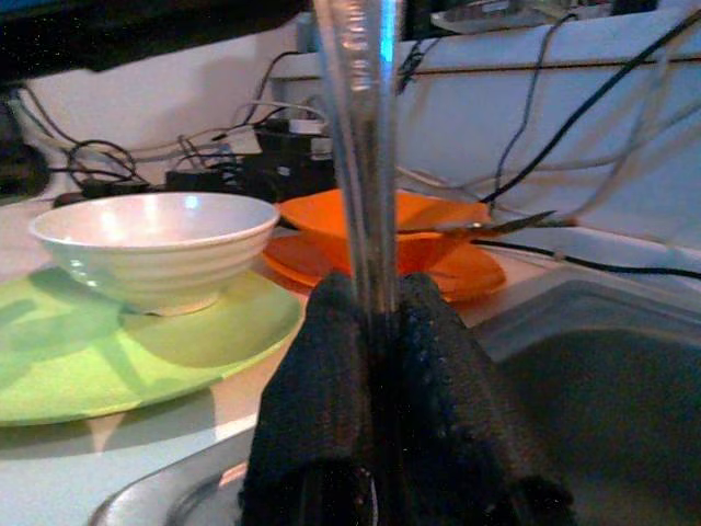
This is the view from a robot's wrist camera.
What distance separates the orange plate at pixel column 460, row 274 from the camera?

0.385 m.

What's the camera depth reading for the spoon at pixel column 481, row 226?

0.321 m.

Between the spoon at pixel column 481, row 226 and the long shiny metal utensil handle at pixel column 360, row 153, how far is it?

0.269 m.

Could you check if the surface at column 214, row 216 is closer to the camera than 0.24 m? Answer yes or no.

No.

